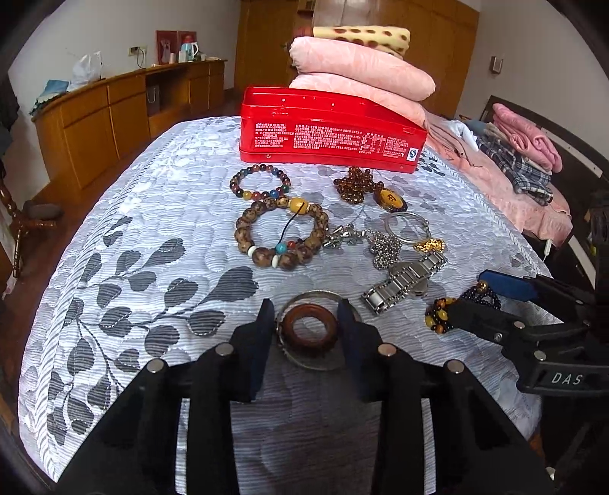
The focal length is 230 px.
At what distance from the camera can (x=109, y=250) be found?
13.5 cm

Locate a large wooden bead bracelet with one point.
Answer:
(282, 236)

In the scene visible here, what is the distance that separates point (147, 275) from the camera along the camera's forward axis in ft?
0.423

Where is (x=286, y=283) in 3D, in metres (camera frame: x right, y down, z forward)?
(-0.012, 0.021, 0.144)

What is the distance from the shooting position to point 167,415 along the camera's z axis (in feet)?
0.159

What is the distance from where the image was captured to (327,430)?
84 millimetres

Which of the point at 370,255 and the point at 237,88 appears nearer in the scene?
the point at 370,255

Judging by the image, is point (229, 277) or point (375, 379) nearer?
point (375, 379)

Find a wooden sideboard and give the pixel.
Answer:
[114, 118]

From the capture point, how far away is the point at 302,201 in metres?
0.193

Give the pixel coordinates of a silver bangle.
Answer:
[324,366]

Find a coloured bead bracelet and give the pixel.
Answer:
[261,185]

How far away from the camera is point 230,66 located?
9.508 ft

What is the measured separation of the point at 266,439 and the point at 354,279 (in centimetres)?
11.1

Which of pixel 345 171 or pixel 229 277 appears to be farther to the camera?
pixel 345 171

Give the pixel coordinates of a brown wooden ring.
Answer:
(314, 329)

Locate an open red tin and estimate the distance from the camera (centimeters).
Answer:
[331, 130], 24.3 centimeters

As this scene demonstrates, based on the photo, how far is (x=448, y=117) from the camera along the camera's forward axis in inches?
105.36

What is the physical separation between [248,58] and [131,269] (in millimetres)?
4345

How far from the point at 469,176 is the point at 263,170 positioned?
925mm

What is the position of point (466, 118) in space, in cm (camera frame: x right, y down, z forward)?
(174.2, -143.2, 181.3)

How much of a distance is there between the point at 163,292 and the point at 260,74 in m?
4.230

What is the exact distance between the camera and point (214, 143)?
29.3 centimetres
